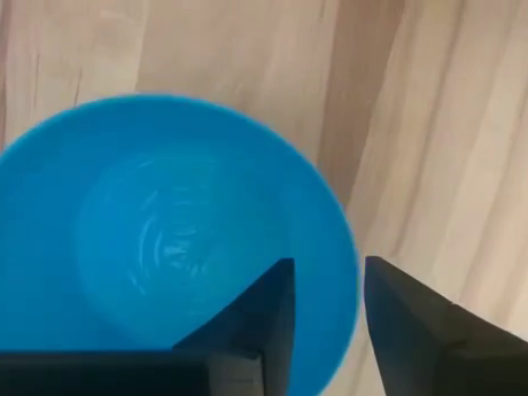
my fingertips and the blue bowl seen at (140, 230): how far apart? 83 mm
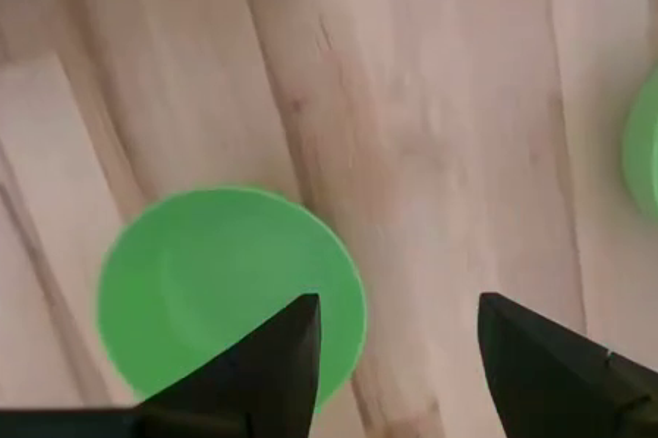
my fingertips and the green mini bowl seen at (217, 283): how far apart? 164 mm
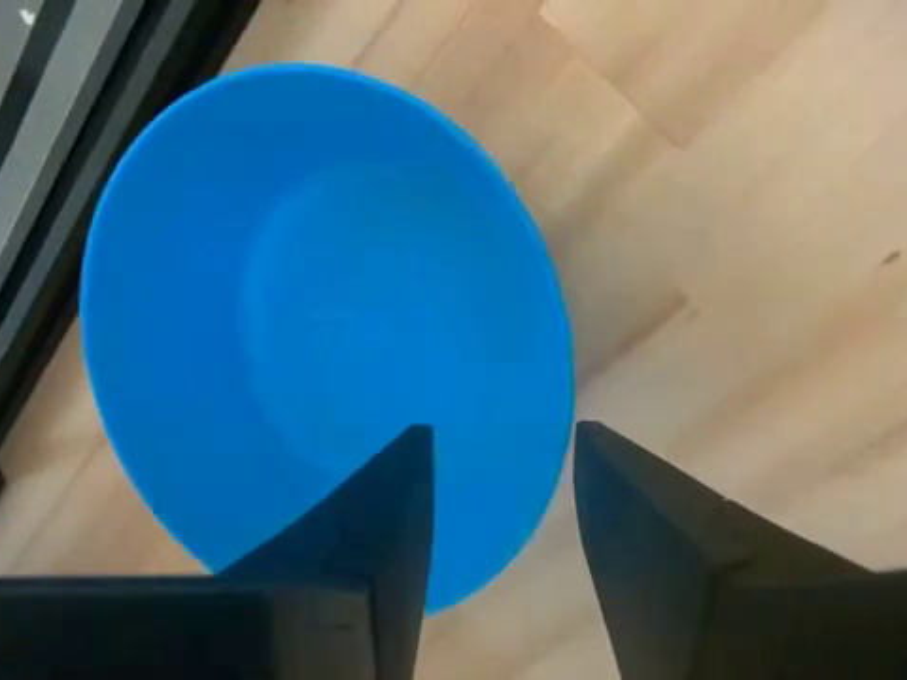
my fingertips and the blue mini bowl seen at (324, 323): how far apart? 74 mm
